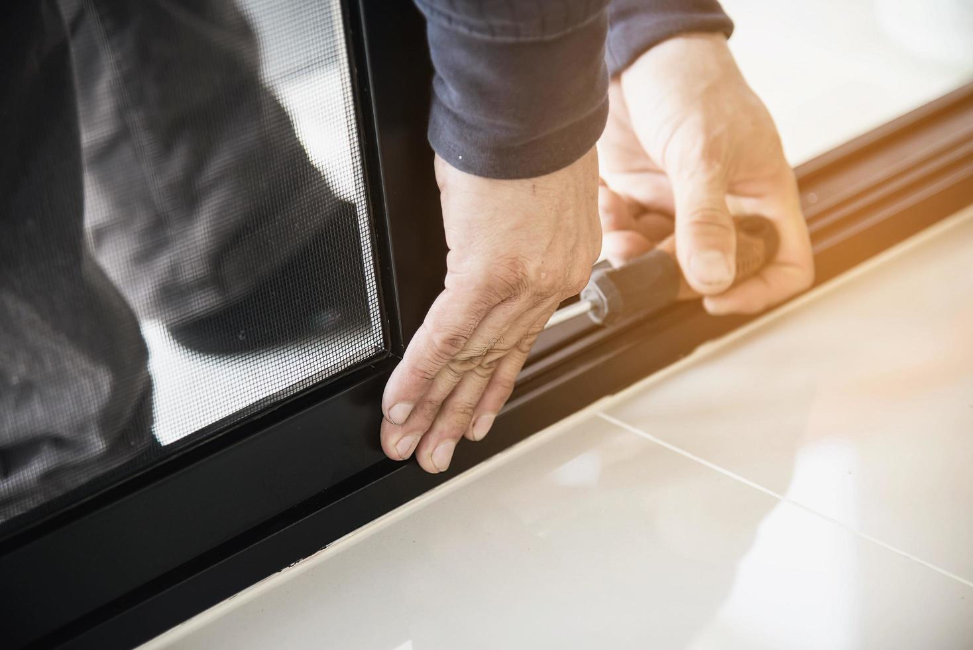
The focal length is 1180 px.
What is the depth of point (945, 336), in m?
0.650
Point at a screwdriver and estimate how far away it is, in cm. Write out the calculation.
Position in the image: (663, 277)
Edge pixels: (544, 326), (777, 237)
Size in the image = √((777 − 544)² + (326 − 237)²) = 249 px
Real size ≈ 13.0 cm
Distance from the camera = focal length × real size / size in the image = 1180 × 13.0 / 249 = 61.6 cm
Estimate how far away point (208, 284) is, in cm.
46.6
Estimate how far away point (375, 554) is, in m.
0.538
